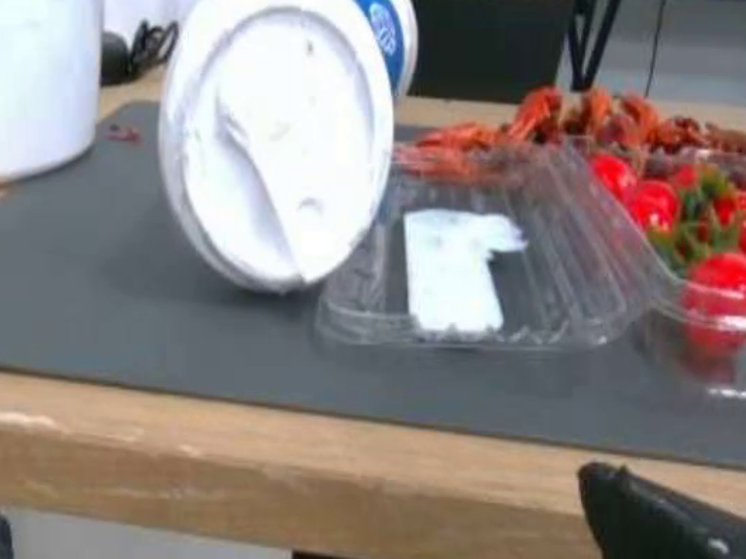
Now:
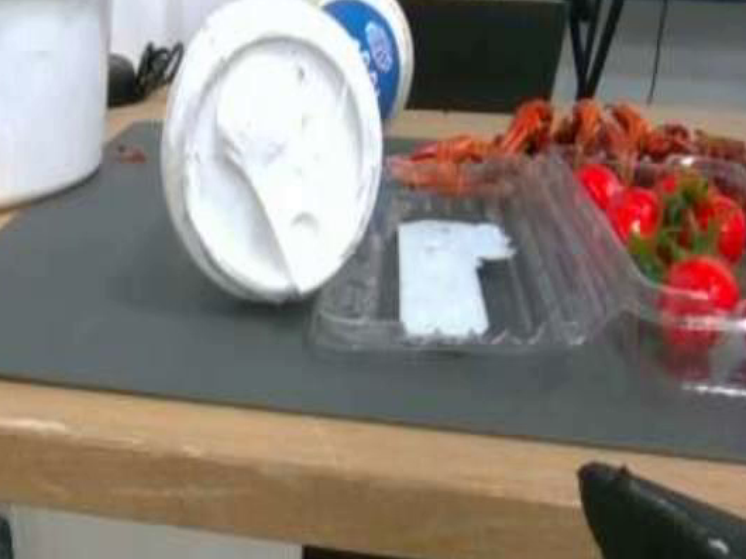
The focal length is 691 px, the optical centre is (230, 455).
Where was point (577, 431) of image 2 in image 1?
[600, 436]
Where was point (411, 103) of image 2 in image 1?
[412, 90]
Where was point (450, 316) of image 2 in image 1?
[464, 311]
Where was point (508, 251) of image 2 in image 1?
[520, 244]
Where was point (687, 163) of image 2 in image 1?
[703, 155]
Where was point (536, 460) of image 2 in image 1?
[558, 467]
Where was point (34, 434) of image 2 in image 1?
[20, 428]
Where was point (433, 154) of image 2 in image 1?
[439, 141]
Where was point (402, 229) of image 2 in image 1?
[408, 218]
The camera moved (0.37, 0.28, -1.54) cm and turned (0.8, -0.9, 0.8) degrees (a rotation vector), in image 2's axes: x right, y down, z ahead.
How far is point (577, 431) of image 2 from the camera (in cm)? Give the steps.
Same point in image 1: (600, 436)
Lens distortion: small
With the camera's turn undone = (600, 436) rotated by (-0.8, 0.9, -0.8) degrees = (614, 440)
Disparity in x = 614 - 577 = 37 px
Pixels from centre = 614 - 230 = 384 px
Depth = (focal length × move right - pixels from centre × move ahead) / disparity = (691 × 0.37 - 384 × (-1.54)) / 37 = (255.67 - (-591.36)) / 37 = 847.03 / 37 = 22.9 cm
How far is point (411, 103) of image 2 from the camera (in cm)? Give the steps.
Same point in image 1: (412, 90)
Lens distortion: small, but non-square pixels can throw off triangulation
Estimated depth ≈ 68.3 cm
